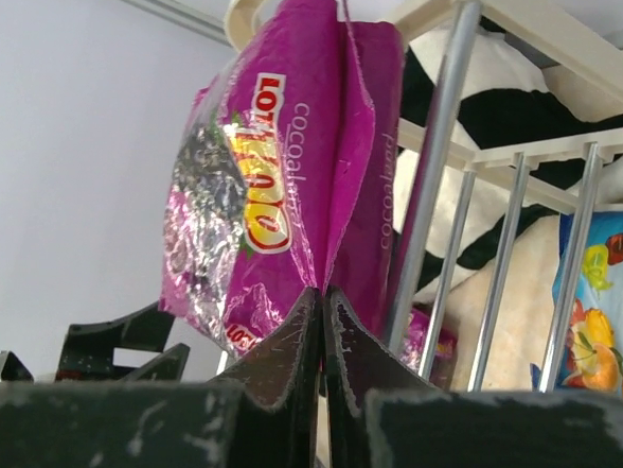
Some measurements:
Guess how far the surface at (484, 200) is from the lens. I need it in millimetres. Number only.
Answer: 492
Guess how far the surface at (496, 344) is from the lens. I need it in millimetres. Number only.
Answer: 549
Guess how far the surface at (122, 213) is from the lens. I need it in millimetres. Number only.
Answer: 877
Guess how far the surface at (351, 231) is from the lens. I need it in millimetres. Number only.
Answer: 157
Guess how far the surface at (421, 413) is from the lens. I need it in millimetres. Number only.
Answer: 32
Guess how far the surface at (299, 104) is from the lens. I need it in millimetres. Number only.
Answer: 159
